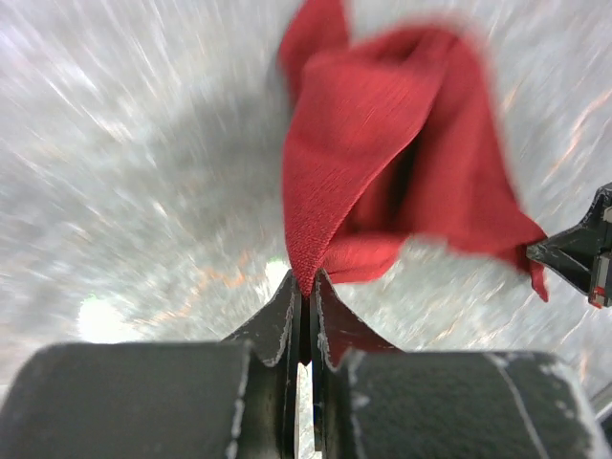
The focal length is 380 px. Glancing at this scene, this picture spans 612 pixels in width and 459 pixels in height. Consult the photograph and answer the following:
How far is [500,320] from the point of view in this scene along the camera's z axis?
0.402 meters

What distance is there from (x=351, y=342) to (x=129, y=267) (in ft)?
0.813

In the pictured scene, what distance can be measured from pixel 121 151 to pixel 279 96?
0.452ft

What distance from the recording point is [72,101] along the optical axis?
272 mm

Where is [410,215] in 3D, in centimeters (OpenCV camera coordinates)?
(9.2, -1.4, 34.8)

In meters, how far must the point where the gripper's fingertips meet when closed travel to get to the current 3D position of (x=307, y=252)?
0.016

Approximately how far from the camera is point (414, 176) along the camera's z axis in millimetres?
355

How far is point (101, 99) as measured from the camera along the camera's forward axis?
279 millimetres

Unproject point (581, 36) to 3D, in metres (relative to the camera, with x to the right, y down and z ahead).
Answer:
(0.349, -0.250, 0.478)

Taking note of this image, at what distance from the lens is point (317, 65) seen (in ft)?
0.957

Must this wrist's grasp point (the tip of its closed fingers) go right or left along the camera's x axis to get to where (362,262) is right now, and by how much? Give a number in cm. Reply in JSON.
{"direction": "right", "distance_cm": 4.6}

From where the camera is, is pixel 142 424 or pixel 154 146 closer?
pixel 142 424

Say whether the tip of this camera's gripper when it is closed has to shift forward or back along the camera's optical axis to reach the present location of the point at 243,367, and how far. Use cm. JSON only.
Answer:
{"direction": "back", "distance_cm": 11.4}

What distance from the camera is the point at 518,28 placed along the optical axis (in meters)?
0.439

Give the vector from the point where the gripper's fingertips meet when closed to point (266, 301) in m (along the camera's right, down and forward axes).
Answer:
(-0.036, 0.041, 0.165)

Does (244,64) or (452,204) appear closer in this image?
(244,64)

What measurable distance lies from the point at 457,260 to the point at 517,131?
0.174 meters

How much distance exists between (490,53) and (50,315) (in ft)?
1.614

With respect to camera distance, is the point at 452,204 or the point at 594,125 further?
the point at 594,125

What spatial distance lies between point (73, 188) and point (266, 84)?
0.174 m

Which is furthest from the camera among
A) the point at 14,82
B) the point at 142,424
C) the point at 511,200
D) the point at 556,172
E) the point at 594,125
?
the point at 594,125

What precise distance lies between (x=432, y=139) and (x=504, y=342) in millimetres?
232

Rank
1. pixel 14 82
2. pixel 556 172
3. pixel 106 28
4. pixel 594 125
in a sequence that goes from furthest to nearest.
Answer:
1. pixel 594 125
2. pixel 556 172
3. pixel 106 28
4. pixel 14 82

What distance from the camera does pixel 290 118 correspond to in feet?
1.086

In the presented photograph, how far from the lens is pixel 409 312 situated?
36.2cm

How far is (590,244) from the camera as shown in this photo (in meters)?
0.319

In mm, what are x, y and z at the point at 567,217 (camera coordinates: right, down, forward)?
(310, -16, 449)
